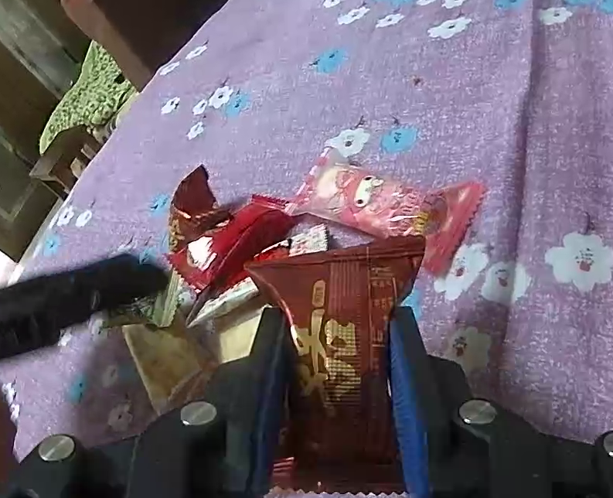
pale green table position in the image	not visible
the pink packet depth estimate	19.1 cm
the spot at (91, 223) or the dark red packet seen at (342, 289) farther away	the spot at (91, 223)
